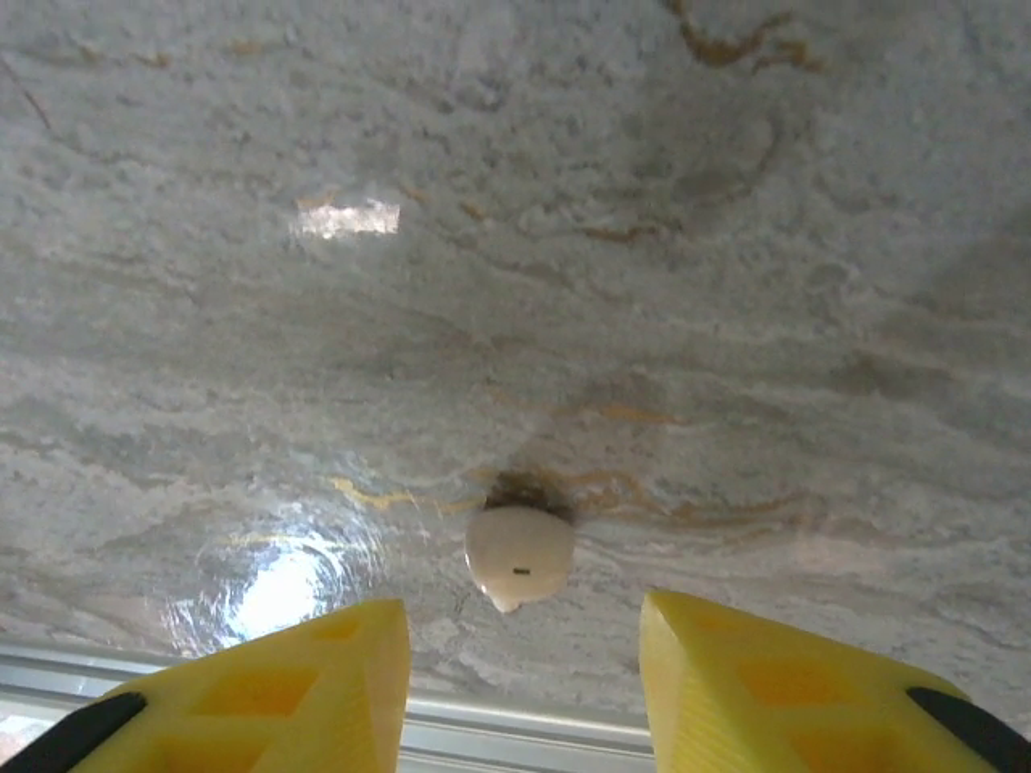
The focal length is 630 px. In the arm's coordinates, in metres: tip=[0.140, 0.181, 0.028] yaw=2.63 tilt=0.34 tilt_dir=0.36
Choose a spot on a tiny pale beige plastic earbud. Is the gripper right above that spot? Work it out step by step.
Tiny pale beige plastic earbud: pixel (519, 556)
Where the gripper would land: (537, 568)
Error right in the picture ≈ -0.003 m
Error up in the picture ≈ 0.002 m
Picture right, in the arm's axes = (cos(yaw), sin(yaw)) = (cos(2.63), sin(2.63)) = (-0.872, 0.490)
Picture up, in the arm's axes = (-sin(yaw), cos(yaw)) = (-0.490, -0.872)
Move = error right × picture right + error up × picture up = -0.003 × (-0.872, 0.490) + 0.002 × (-0.490, -0.872) = (0.002, -0.003) m
Target = tip + move = (0.140, 0.181) + (0.002, -0.003) = (0.142, 0.178) m
Distance to move = √(0.002² + (-0.003)²) = 0.004 m
Lined up (within 0.02 m)? 0.004 < 0.02, so yes
